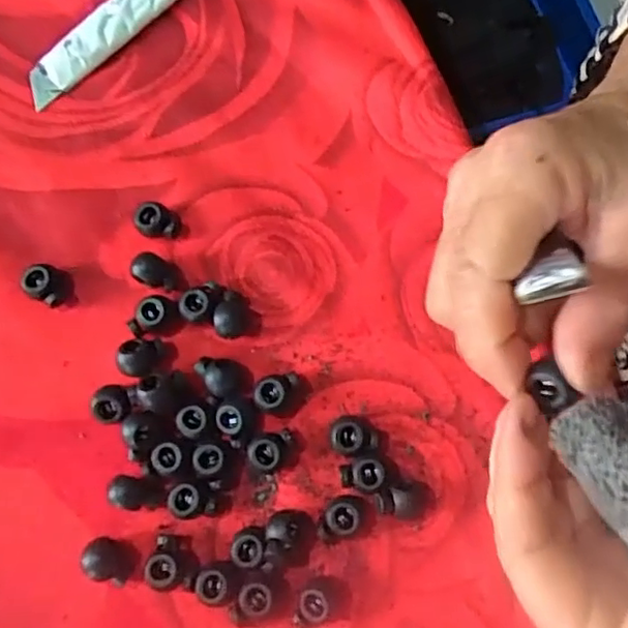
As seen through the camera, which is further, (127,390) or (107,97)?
(107,97)

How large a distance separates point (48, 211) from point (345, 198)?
13.3 cm

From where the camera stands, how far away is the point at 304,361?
0.265m

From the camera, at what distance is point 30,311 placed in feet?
0.922

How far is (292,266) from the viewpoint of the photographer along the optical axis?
0.271m

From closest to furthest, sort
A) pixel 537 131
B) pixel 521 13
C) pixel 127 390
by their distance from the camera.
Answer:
pixel 537 131, pixel 127 390, pixel 521 13

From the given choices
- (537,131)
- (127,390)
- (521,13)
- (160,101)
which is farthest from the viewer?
(521,13)

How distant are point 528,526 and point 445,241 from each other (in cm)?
8.8

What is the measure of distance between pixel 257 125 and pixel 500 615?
8.86 inches

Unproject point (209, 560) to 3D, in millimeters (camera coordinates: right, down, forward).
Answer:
(-40, 95, 259)

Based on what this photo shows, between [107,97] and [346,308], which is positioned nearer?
[346,308]

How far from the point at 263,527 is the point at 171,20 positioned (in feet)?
0.775

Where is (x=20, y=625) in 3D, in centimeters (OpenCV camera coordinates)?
(-11.1, 11.7, 26.1)

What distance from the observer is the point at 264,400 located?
0.836 ft

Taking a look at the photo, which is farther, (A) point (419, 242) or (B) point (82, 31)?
(B) point (82, 31)

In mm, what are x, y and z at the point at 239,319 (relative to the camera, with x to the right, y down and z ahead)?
(-30, 2, 262)

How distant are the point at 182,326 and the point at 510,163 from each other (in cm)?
15.4

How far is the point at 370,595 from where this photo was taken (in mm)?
249

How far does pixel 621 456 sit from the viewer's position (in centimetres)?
16.1

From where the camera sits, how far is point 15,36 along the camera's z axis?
0.312 m

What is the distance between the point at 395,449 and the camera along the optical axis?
25.7 cm

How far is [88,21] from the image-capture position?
296 millimetres
